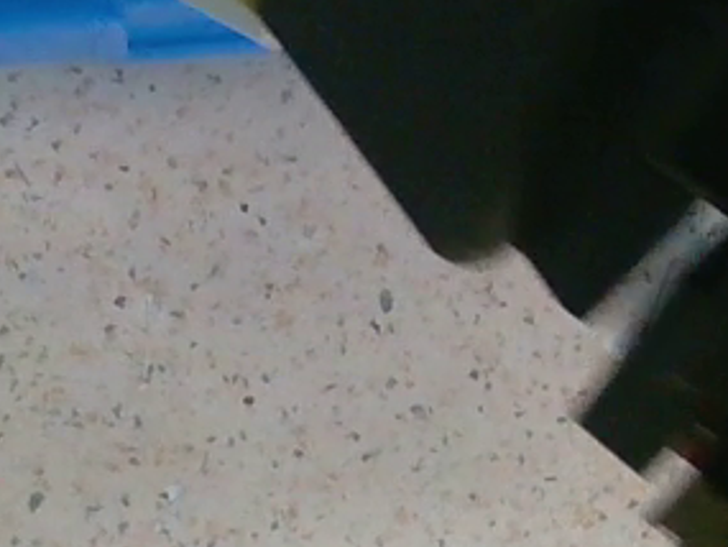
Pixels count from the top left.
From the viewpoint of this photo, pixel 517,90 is eight centimetres away.
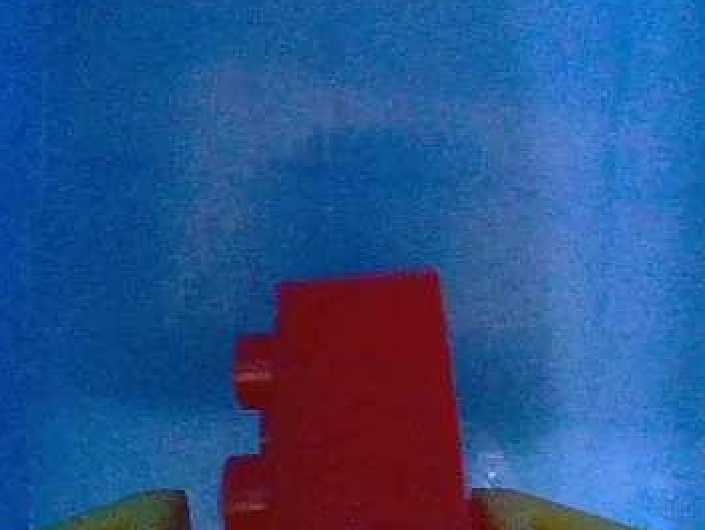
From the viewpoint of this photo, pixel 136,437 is twelve centimetres away.
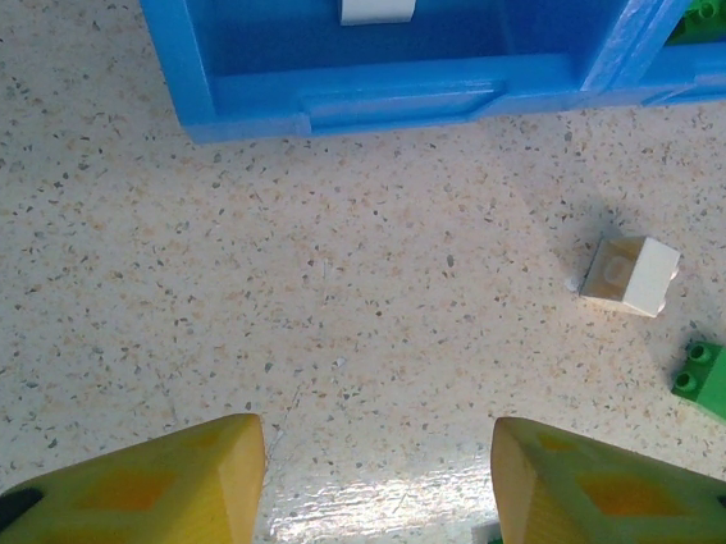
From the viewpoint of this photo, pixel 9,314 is twenty centimetres away.
